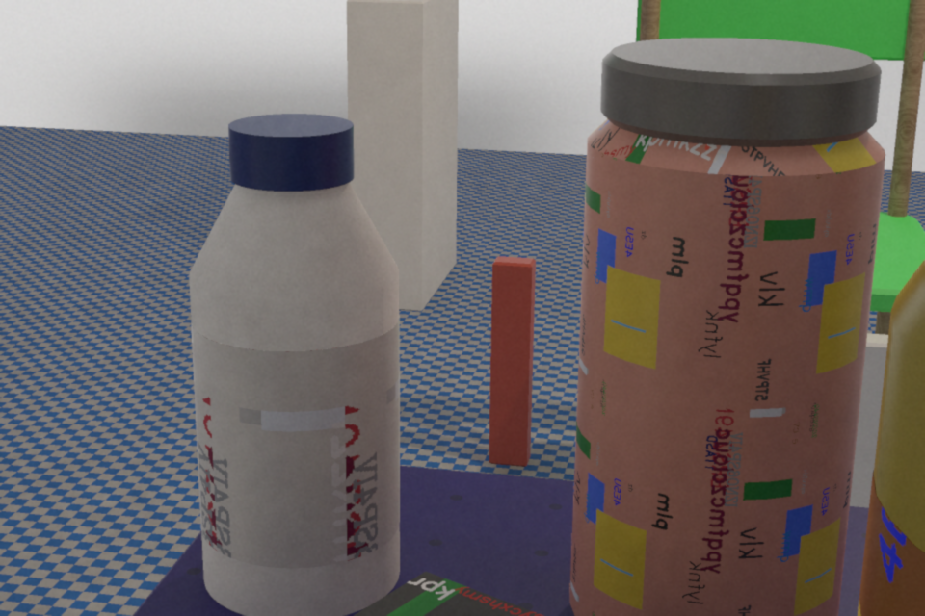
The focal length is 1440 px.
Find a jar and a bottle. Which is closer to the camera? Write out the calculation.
Jar: pixel (723, 326), depth ≈ 30.3 cm
Bottle: pixel (296, 379), depth ≈ 34.0 cm
Depths: 30.3 < 34.0
Closer: jar
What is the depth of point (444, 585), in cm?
29.7
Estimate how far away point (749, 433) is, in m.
0.309
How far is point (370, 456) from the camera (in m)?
0.355
